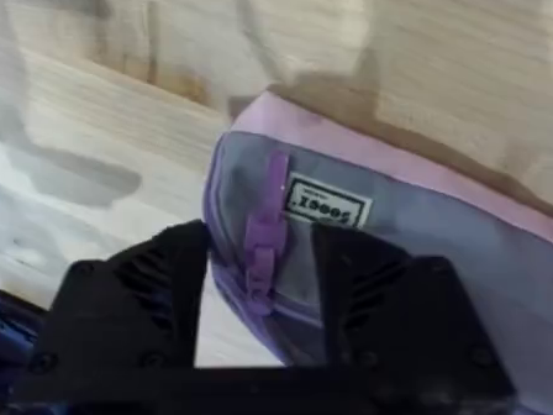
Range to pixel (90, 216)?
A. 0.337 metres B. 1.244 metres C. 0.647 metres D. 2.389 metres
A. 0.337 metres

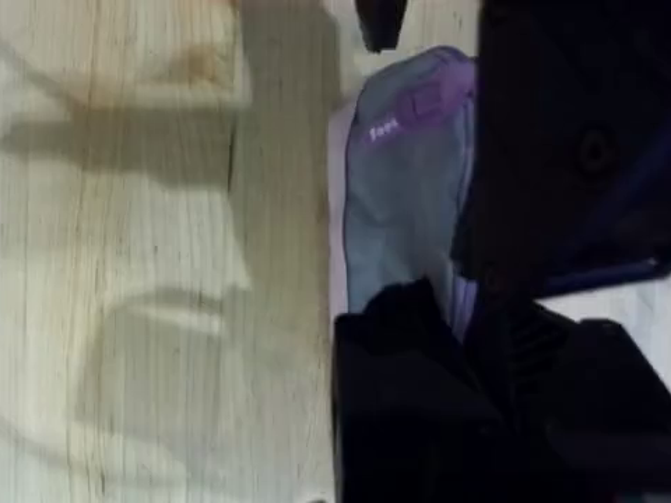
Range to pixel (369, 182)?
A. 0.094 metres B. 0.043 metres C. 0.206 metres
C. 0.206 metres

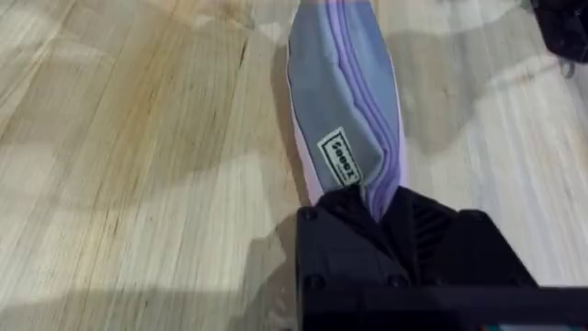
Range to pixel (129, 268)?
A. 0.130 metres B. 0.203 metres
B. 0.203 metres

